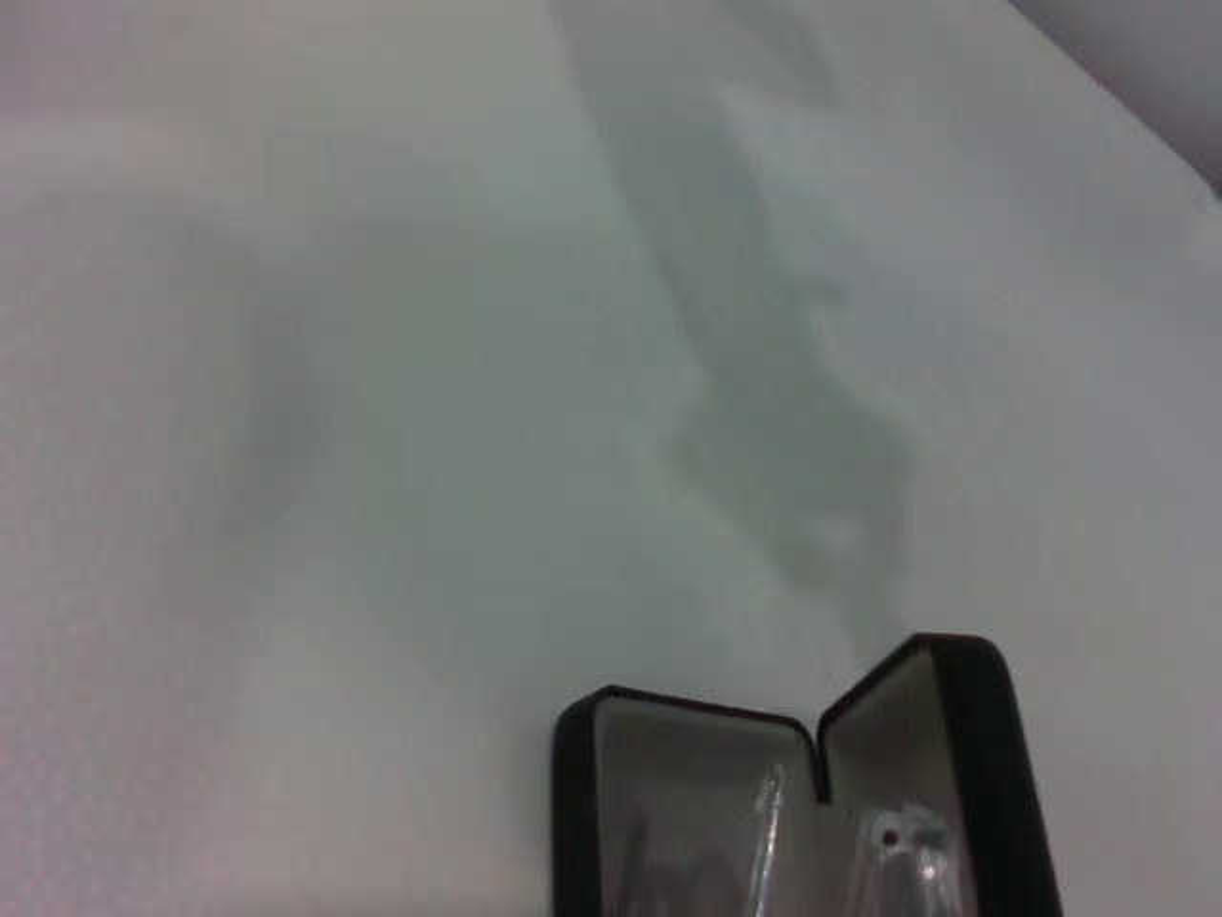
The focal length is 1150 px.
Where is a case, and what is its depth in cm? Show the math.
Position in the image: (694, 810)
Opposite edges: (552, 775), (1032, 775)
Apparent span = 1032 - 552 = 480 px
Real span ~ 9.6 cm
Distance = focal length * real span / apparent span = 1150 * 9.6 / 480 = 23.0 cm
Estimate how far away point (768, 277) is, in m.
0.382
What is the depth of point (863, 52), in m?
0.495
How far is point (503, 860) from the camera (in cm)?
23.6
